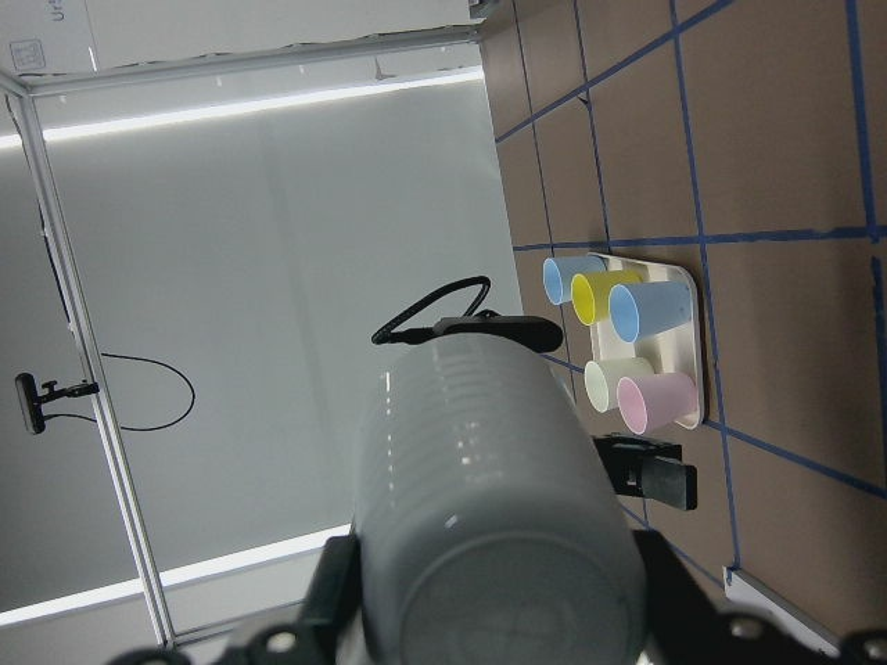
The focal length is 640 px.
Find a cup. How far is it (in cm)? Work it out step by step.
Location: (654, 401)
Edge pixels: (619, 407), (698, 399)
Span in the image = √((698 - 619)² + (407 - 399)²) = 79 px
True span ≈ 10.3 cm
Depth = focal length · true span / span in the image = 640 · 10.3 / 79 = 83.4 cm
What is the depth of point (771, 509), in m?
0.74
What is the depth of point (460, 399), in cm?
15.9
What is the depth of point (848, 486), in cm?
61.6
